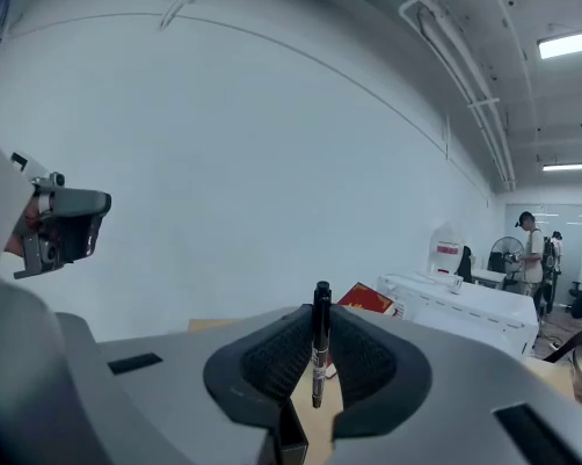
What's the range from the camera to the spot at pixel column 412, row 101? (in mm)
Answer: 1125 mm or so.
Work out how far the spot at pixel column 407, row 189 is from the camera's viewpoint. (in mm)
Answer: Its depth is about 1166 mm.
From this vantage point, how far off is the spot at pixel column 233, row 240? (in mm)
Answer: Roughly 768 mm from the viewpoint.
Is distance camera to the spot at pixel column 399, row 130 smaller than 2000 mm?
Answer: yes
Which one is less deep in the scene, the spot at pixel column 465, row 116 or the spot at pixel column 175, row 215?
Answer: the spot at pixel column 175, row 215
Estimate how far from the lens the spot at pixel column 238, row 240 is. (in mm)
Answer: Depth: 775 mm.
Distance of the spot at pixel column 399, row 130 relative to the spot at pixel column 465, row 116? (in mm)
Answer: It comes to 2218 mm.
